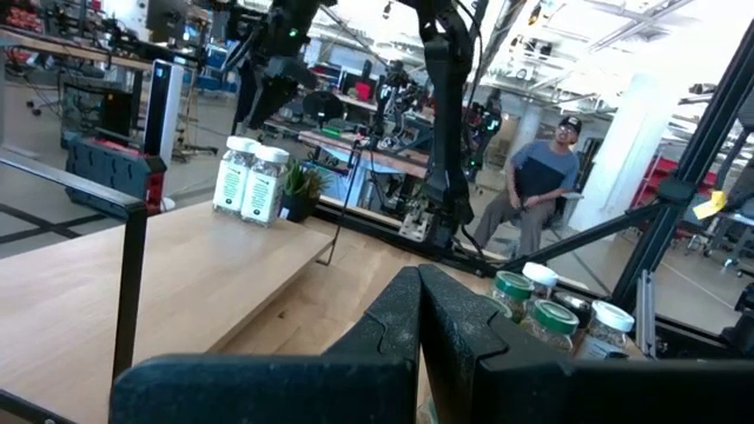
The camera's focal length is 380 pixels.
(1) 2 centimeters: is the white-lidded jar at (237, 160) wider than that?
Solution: yep
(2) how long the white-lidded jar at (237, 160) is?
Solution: 10.9 centimeters
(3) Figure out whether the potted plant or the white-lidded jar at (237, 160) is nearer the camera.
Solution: the white-lidded jar
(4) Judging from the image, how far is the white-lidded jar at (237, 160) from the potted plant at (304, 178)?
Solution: 17.4 centimeters
